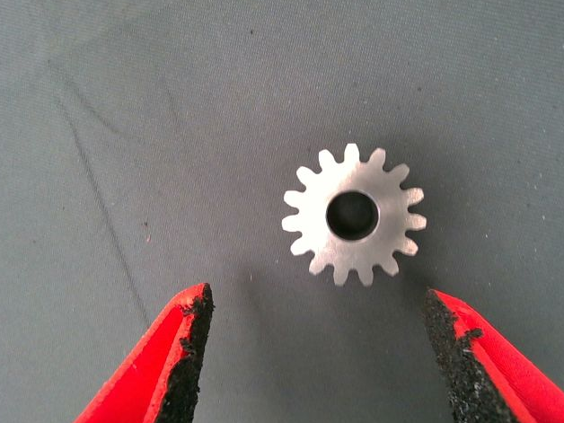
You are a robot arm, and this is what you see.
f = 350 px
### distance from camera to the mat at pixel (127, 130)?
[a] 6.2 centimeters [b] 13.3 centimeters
[b] 13.3 centimeters

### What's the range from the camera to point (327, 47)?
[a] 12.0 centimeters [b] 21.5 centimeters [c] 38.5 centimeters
[a] 12.0 centimeters

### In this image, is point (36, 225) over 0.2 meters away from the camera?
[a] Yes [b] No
[b] No

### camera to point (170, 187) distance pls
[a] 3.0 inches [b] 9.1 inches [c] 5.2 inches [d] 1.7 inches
[c] 5.2 inches

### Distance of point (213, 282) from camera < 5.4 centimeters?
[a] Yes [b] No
[b] No

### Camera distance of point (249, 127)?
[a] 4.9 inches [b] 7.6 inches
[a] 4.9 inches

